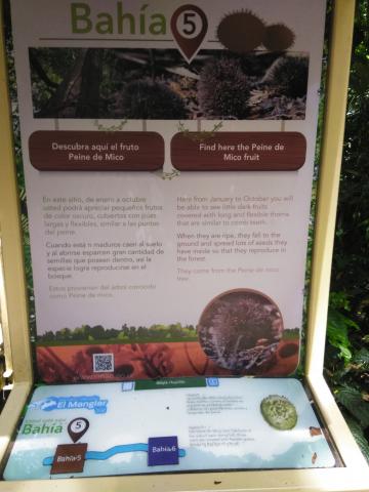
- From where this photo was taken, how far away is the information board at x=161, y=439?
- 115 cm
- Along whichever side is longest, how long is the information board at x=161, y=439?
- 56 cm
